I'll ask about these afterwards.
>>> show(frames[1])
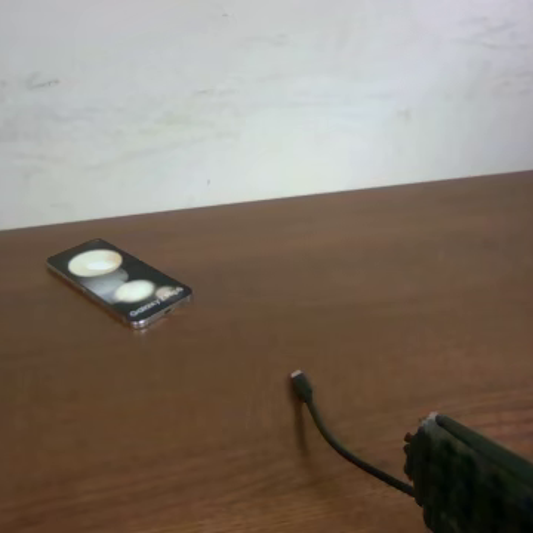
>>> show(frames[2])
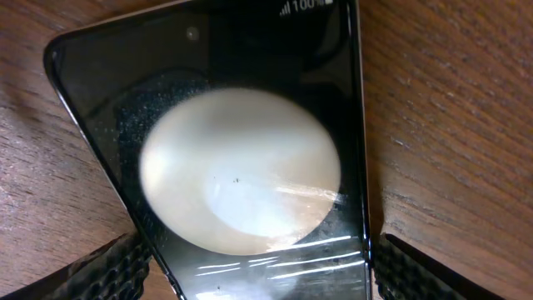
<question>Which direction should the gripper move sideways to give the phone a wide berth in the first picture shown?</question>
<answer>right</answer>
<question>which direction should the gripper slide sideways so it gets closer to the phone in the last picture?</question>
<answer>left</answer>
